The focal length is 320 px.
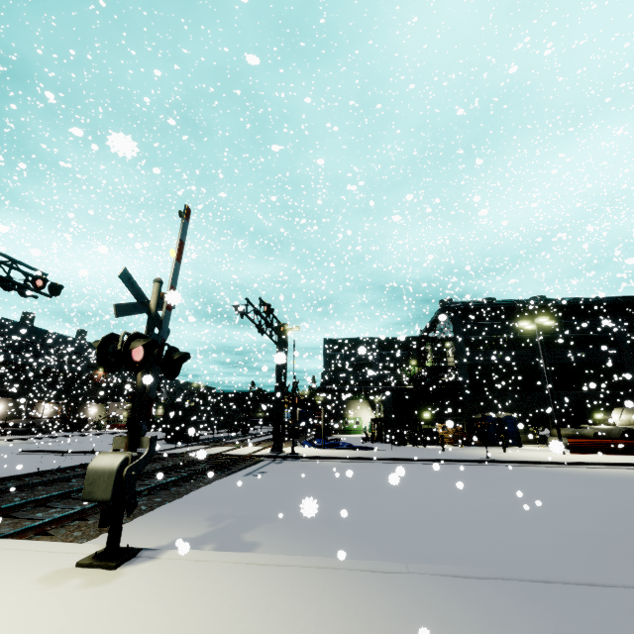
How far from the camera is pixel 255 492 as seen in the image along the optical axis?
11.4 metres

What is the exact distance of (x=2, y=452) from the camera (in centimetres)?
2328

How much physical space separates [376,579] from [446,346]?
36600mm

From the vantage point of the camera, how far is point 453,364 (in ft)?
117

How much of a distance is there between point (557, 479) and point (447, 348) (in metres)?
24.4

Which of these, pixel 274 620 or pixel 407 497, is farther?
pixel 407 497

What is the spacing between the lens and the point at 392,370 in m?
50.1

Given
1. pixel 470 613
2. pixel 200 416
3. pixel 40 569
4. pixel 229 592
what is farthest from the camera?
pixel 200 416

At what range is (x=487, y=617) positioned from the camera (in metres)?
3.88

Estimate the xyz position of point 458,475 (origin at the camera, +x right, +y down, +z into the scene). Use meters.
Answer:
(6.85, 7.67, 15.39)

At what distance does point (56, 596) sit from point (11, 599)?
537 mm

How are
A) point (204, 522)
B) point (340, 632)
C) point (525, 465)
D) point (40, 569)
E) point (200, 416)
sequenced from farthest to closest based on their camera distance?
point (200, 416) > point (525, 465) > point (204, 522) > point (40, 569) > point (340, 632)

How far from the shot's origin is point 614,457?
21.0 m

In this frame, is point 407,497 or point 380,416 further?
point 380,416

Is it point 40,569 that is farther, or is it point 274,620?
point 40,569

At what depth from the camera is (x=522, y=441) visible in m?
31.0

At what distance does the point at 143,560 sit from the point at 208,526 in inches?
108

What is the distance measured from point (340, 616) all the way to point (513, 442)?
32.0m

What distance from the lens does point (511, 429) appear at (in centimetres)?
2959

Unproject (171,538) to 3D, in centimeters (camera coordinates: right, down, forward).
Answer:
(-324, 494, 707)

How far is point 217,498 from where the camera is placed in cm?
1053

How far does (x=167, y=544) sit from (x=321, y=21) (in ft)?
44.4

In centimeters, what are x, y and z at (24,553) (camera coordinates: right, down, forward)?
(-519, 419, 562)
